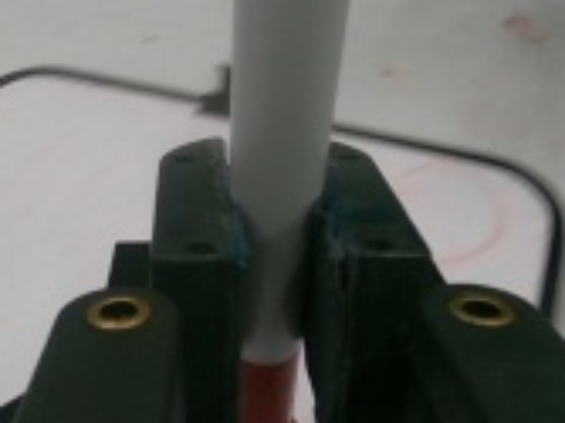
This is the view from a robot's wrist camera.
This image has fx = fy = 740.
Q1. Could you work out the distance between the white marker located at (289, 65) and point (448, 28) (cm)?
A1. 17.4 centimeters.

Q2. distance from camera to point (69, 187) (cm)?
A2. 18.2 centimeters.

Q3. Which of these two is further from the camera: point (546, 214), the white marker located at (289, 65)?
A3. Point (546, 214).

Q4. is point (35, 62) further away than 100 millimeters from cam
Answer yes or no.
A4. Yes.

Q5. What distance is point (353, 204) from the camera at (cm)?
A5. 8.7 centimeters.

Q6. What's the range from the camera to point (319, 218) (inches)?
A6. 3.4 inches.

